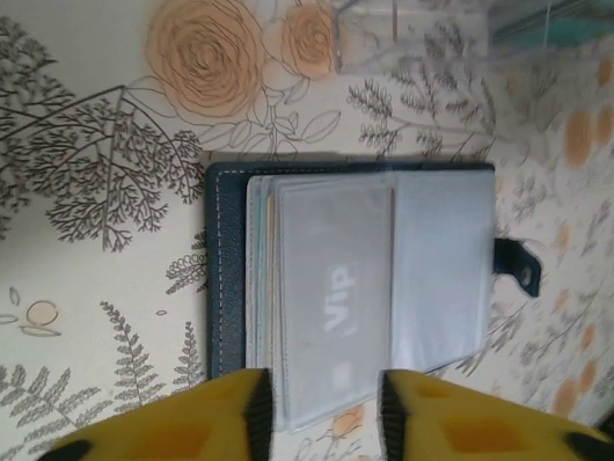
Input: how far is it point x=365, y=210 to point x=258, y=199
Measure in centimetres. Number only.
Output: 4.6
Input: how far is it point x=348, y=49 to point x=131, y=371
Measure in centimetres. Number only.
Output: 13.9
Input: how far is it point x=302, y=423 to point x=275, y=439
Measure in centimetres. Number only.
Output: 1.5
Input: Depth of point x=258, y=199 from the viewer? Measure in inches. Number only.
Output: 6.0
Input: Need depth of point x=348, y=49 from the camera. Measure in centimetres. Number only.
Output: 17.4
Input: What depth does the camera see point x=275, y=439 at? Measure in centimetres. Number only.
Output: 18.2
